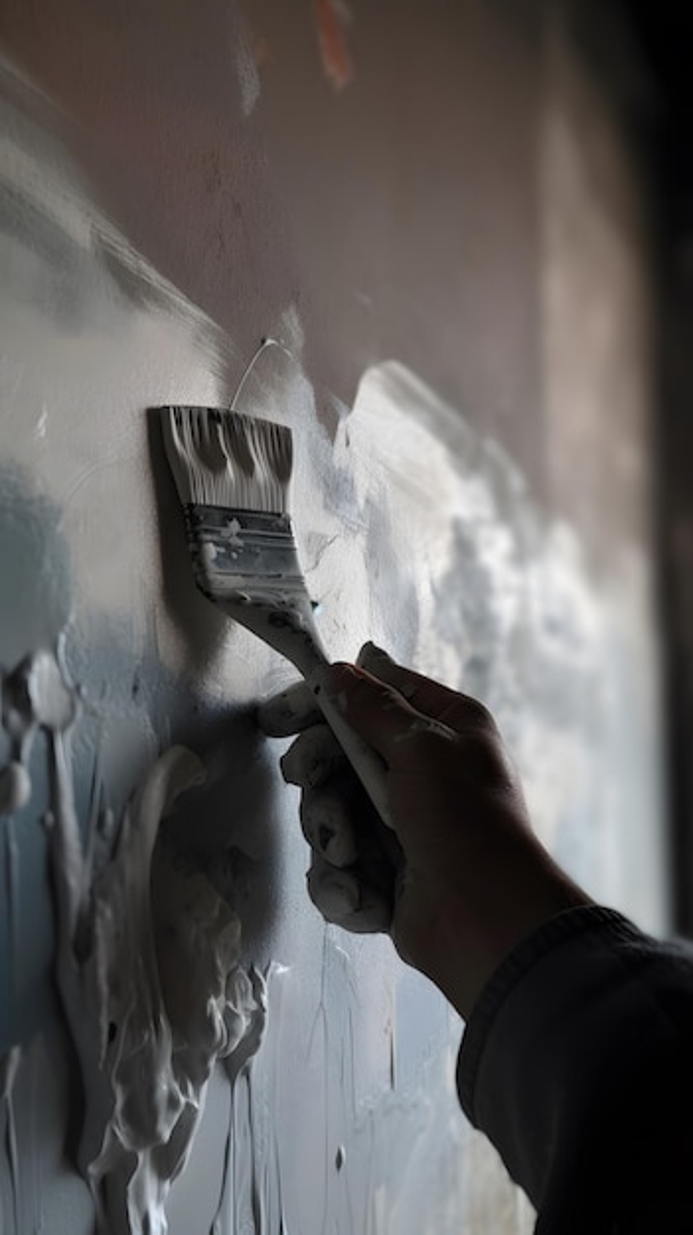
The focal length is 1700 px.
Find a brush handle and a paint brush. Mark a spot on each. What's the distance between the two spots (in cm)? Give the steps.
Brush handle: at (358, 756), depth ≈ 66.8 cm
Paint brush: at (255, 549), depth ≈ 69.7 cm
Gap in the image plane ≈ 9.3 cm
Depth gap = 69.7 - 66.8 = 2.9 cm
Distance = √(gap in the image plane² + depth gap²) = √(9.3² + 2.9²) = 9.7 cm
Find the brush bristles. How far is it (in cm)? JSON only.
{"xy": [228, 458], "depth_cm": 69.3}
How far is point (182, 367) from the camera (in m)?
0.684
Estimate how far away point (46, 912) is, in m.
0.595
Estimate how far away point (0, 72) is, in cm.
60.2
